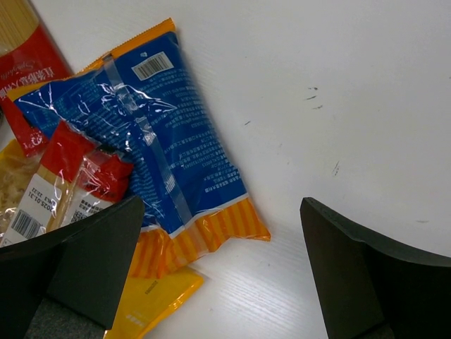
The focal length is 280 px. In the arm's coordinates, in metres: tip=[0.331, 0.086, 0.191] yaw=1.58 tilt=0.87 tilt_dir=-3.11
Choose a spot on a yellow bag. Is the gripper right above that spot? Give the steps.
Yellow bag: pixel (149, 300)
Going straight down, the gripper lands at: (229, 186)
Gap right in the picture ~ -0.084 m
Gap up in the picture ~ -0.121 m
Picture right, in the arm's axes = (cos(yaw), sin(yaw)) = (cos(1.58), sin(1.58)) = (-0.009, 1.000)
Picture up, in the arm's axes = (-sin(yaw), cos(yaw)) = (-1.000, -0.009)
Move = gap right * picture right + gap up * picture up = -0.084 * (-0.009, 1.000) + (-0.121) * (-1.000, -0.009) = (0.122, -0.083) m
New position = tip + move = (0.331, 0.086) + (0.122, -0.083) = (0.453, 0.003) m
Length of the move = sqrt(0.122**2 + (-0.083)**2) = 0.148 m
Lined up (within 0.02 m)? 0.148 >= 0.02, so no
